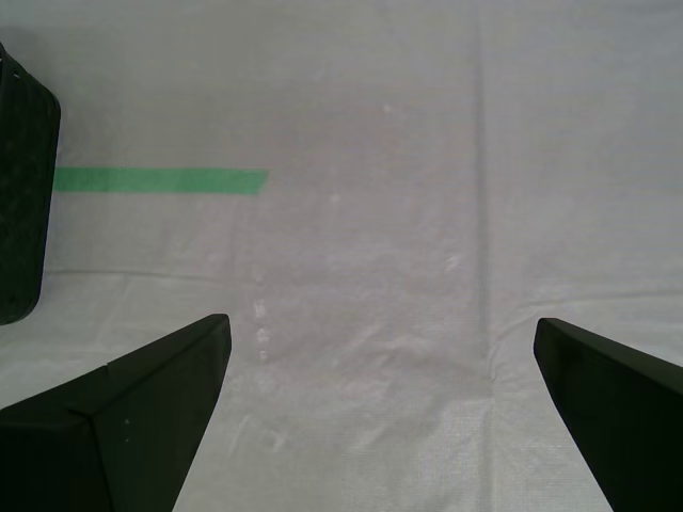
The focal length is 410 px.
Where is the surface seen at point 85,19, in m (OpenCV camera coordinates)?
(-0.205, -0.186, 0.318)

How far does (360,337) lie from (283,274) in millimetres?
72

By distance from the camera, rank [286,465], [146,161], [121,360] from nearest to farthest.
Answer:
[121,360]
[286,465]
[146,161]

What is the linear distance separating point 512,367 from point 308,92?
25.6cm

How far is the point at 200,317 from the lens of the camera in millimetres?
294

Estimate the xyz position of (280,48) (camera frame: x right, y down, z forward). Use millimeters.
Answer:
(-54, -164, 320)

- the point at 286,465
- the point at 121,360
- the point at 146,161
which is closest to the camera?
the point at 121,360

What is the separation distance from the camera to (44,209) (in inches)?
11.58

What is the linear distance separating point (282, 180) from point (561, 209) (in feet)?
0.70

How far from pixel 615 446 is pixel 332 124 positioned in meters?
0.28

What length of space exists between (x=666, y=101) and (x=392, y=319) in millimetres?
279

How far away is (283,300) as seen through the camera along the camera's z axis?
0.30 meters

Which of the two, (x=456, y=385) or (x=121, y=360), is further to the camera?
(x=456, y=385)

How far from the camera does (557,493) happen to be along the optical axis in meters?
0.29

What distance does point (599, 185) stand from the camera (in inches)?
12.38

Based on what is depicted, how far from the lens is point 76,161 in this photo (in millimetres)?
306

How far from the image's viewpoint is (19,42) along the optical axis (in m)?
0.31

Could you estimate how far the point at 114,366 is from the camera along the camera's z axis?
0.07m

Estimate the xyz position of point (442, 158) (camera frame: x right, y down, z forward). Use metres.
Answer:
(0.071, -0.076, 0.313)

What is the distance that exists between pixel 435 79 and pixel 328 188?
0.12 m

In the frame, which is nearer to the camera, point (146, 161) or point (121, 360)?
point (121, 360)

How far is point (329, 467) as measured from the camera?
28.4 cm

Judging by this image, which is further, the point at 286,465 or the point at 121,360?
the point at 286,465
